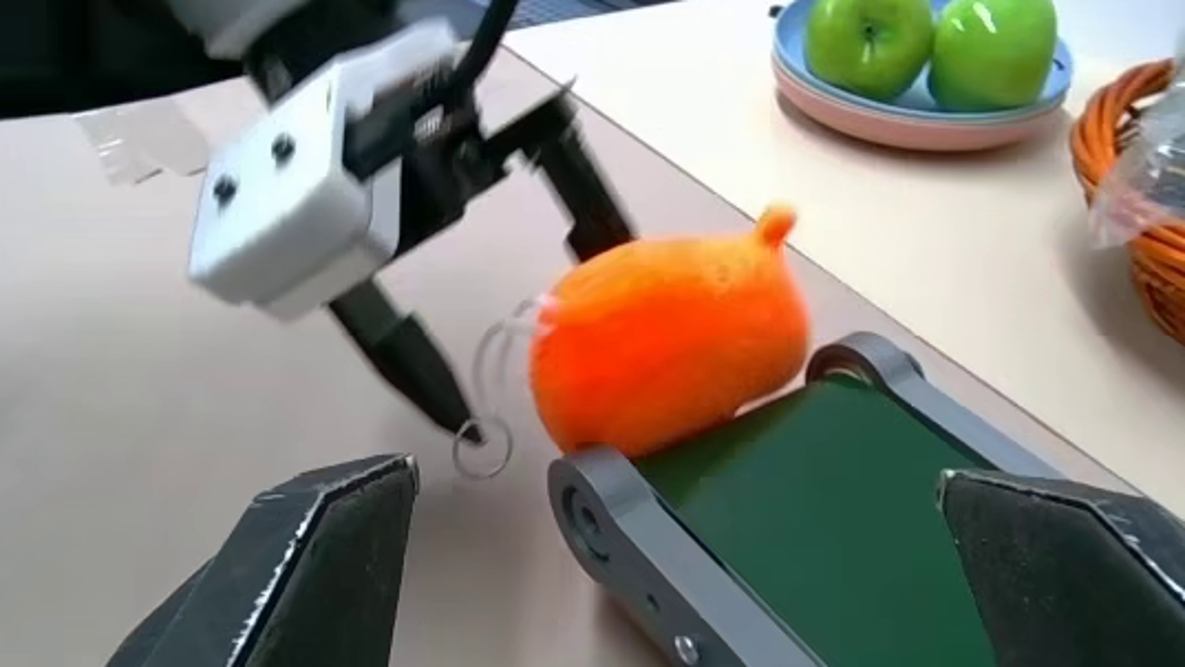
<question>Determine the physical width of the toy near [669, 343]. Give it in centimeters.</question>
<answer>roughly 5.8 centimeters</answer>
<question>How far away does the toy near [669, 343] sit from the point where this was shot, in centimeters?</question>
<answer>roughly 24.4 centimeters</answer>
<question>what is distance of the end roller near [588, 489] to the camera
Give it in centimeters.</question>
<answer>roughly 23.5 centimeters</answer>
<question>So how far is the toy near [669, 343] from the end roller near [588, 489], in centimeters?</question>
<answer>roughly 4.7 centimeters</answer>
